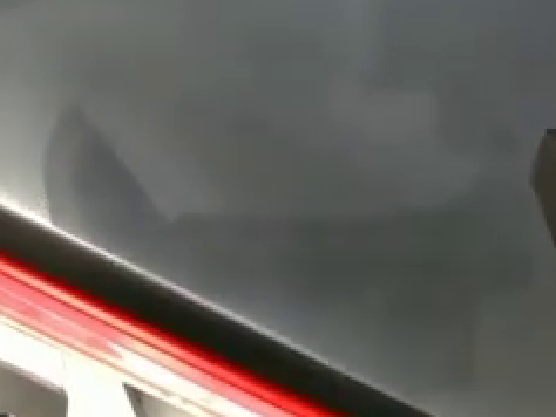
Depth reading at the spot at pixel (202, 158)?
approx. 15.7 centimetres
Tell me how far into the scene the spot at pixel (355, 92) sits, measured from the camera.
approx. 16.2 centimetres
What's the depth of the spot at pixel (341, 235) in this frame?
approx. 16.0 centimetres
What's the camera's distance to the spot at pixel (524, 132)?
approx. 16.6 centimetres
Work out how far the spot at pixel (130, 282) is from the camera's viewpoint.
approx. 15.7 centimetres
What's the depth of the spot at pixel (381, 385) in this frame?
approx. 16.1 centimetres
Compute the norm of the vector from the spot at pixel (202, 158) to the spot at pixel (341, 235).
approx. 3.2 centimetres
